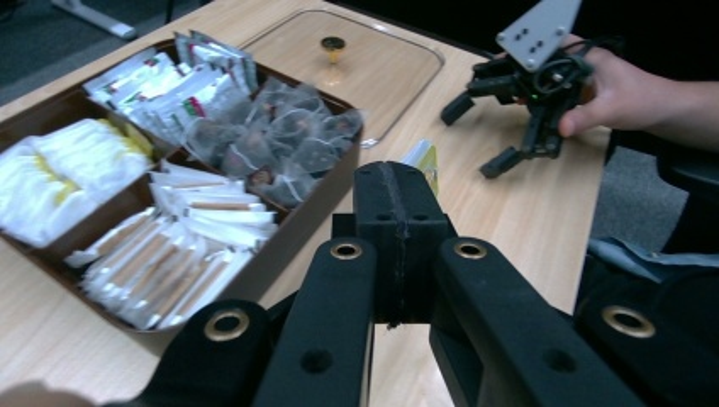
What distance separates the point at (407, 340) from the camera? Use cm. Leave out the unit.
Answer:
28.1
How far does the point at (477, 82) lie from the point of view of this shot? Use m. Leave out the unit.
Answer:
0.410
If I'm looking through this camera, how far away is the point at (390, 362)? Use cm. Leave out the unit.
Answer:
27.0
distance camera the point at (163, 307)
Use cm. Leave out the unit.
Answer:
23.1
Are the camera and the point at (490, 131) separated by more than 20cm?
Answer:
Yes
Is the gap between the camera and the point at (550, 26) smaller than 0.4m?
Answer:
Yes
